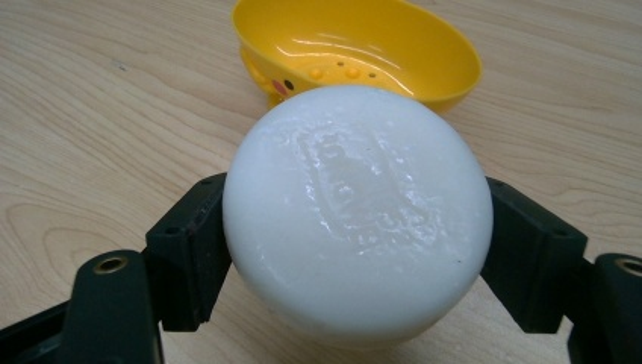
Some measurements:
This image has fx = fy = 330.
The estimated width of the white soap at column 358, row 208 is 6.1 cm.
From the lens, the white soap at column 358, row 208 is about 7.2 cm away.
